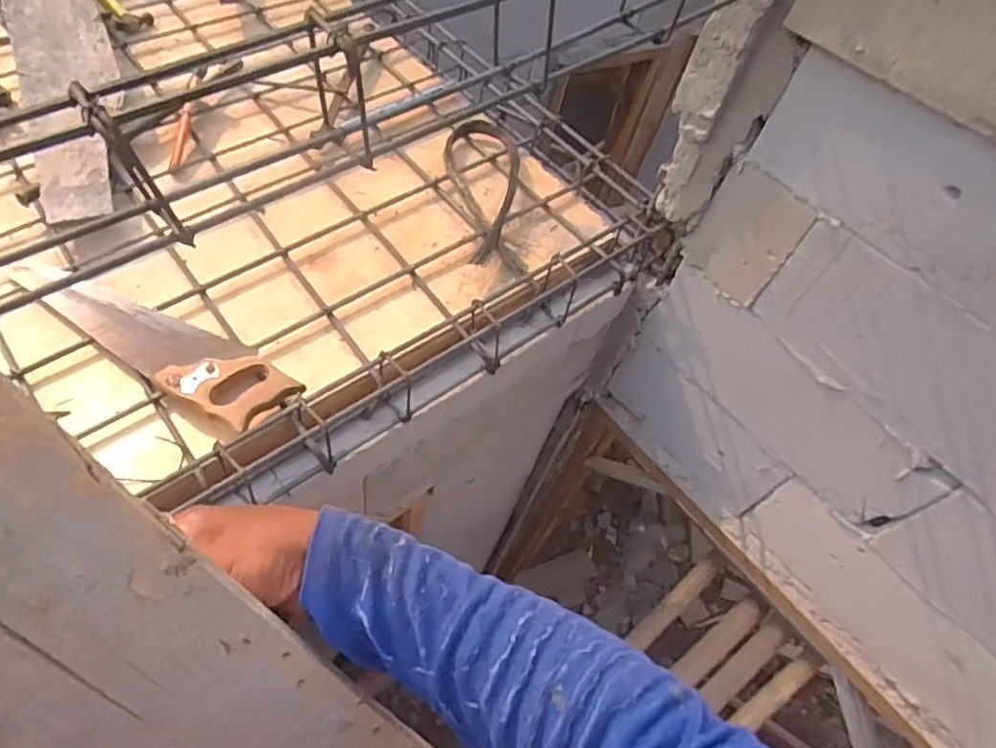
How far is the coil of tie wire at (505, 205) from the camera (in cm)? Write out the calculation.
Edge pixels: (462, 122), (497, 248)
Physical size ≈ 23.9 cm
Size in pixels = √((497 - 462)² + (248 - 122)²) = 131 px
Focal length ≈ 630 px
Depth = focal length × physical size / size in pixels = 630 × 23.9 / 131 = 114.9 cm
